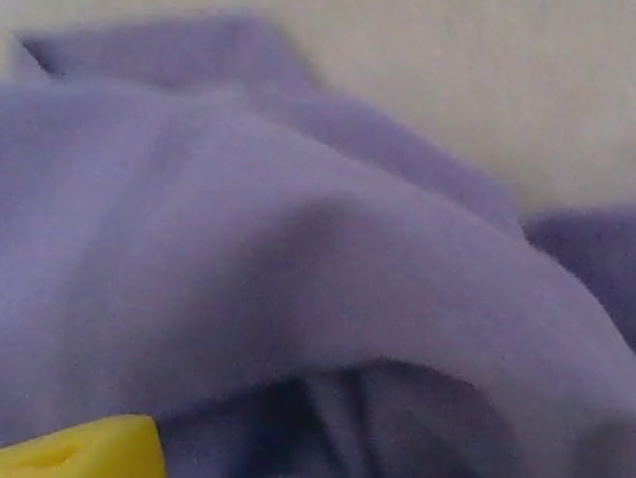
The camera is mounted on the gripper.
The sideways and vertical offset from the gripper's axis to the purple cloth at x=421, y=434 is 2 millimeters to the left and 30 millimeters down.
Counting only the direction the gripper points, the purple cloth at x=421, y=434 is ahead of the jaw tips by 33 millimeters.
